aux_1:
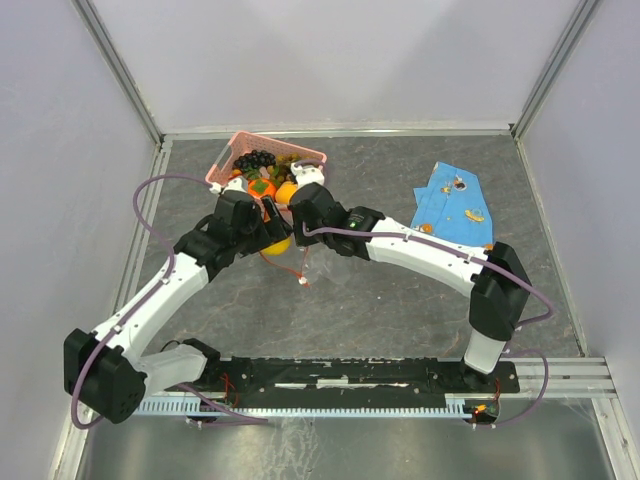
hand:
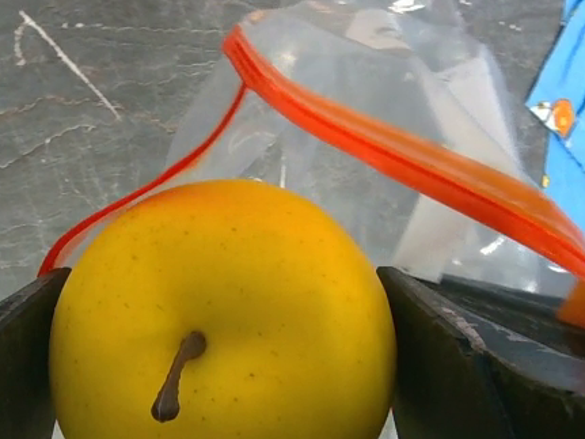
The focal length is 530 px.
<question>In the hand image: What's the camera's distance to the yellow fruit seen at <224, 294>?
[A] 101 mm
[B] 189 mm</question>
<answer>A</answer>
